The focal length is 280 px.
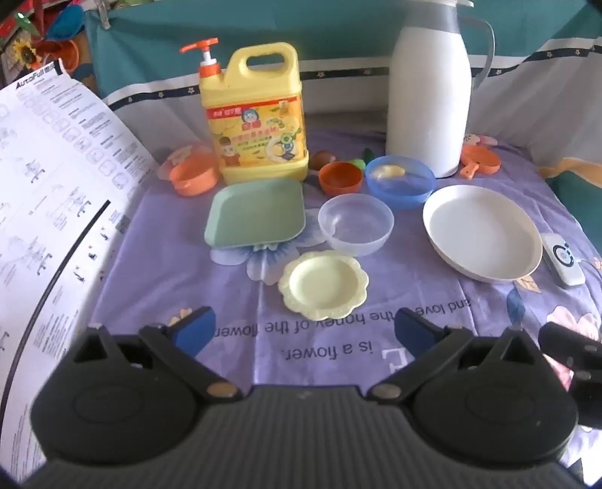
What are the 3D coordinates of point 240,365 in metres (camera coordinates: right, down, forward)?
(-0.063, 0.124, 0.255)

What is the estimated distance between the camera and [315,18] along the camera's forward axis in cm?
39.0

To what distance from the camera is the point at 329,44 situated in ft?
1.435

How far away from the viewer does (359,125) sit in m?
0.548

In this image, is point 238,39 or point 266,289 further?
point 238,39

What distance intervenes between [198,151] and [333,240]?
0.404 metres

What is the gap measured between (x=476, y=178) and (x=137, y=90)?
2.480 feet

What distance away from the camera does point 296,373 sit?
0.805 ft

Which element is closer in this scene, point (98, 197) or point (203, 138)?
point (98, 197)

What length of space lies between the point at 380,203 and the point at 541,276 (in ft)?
0.841

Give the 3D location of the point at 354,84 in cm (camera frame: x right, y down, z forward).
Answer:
(10.1, -31.3, 48.9)

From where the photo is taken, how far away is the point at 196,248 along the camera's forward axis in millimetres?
376

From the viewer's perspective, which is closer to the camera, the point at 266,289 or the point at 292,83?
the point at 266,289

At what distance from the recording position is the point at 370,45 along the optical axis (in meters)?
0.427

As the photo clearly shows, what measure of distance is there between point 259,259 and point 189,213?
170mm

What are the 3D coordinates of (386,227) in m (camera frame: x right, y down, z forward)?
(0.105, -0.018, 0.342)

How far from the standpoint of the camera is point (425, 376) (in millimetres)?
64

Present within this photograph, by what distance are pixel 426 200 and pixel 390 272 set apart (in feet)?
0.427

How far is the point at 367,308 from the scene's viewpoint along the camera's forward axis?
288 millimetres

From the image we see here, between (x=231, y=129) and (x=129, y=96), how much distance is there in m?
0.384

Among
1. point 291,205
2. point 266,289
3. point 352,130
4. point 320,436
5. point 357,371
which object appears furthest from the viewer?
point 352,130

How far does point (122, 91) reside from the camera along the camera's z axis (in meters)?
0.504

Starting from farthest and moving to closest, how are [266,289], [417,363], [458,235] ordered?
1. [458,235]
2. [266,289]
3. [417,363]
